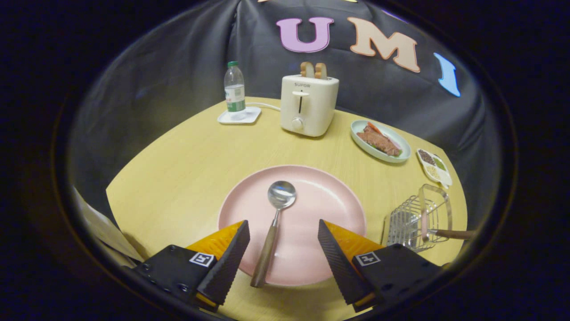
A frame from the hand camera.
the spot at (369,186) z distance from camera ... 26.4 centimetres
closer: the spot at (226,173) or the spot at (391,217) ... The spot at (391,217)
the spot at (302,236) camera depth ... 18.5 centimetres
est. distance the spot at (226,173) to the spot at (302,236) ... 19.8 centimetres
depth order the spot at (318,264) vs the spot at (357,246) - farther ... The spot at (318,264)
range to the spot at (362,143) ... 32.8 centimetres
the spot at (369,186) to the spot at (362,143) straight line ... 12.9 centimetres
